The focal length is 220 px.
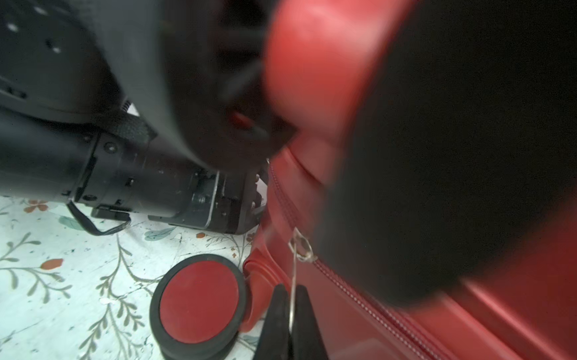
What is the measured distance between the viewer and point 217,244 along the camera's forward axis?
218 mm

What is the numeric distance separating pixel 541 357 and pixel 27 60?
0.643 feet

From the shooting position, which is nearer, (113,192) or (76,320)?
(113,192)

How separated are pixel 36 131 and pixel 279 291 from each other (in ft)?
0.410

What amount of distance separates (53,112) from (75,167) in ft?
0.099

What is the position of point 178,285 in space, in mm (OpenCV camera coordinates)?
(-74, 66, 151)

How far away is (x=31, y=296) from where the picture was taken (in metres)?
0.153

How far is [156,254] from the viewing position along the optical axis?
0.638 feet

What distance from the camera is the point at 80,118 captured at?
96 mm

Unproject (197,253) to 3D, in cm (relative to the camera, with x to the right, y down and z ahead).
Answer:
(-8.4, 6.3, 20.7)

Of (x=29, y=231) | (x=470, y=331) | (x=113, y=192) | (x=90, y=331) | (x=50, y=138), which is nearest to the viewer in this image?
(x=470, y=331)

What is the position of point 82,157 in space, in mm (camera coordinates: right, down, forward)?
(-104, -11, 113)

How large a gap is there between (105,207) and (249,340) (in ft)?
0.444

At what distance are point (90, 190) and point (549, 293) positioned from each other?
192 mm

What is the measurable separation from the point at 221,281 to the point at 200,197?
5.8 cm

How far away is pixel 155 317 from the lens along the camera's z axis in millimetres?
138

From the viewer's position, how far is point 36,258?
166mm

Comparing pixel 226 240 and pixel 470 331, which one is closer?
pixel 470 331

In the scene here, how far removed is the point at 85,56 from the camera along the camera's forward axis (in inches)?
3.28

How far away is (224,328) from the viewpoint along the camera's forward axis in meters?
0.145

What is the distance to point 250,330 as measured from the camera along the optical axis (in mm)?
173

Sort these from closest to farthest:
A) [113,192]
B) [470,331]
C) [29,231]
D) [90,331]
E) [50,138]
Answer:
[470,331], [50,138], [113,192], [90,331], [29,231]

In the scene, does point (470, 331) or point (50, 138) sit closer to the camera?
point (470, 331)
